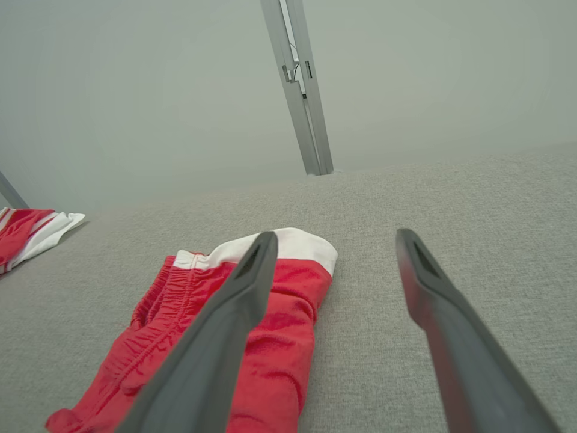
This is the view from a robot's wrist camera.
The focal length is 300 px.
**Question:** Is the point at <443, 222> further away from the camera than the point at <149, 29>? Reply YES or NO.
**Answer:** NO

**Question:** Is the point at <451, 95> further away from the camera than the point at <102, 114>? Reply YES or NO.
**Answer:** NO

**Question:** Is the point at <284, 119> further away from the camera than the point at <395, 388>? Reply YES or NO.
**Answer:** YES

**Question:** Could you estimate how far the point at <393, 294> is from the camera?
**Answer:** around 8.9 inches

**Question:** Kindly provide the distance between the point at <451, 95> and the point at <443, 222>.
**Answer:** around 18.1 inches

**Question:** Work out how far the point at <395, 388> is from the point at <149, 29>.
**Answer:** around 31.2 inches

**Question:** Calculate the distance from the point at <102, 114> to the point at <393, 294>.
**Answer:** around 34.1 inches

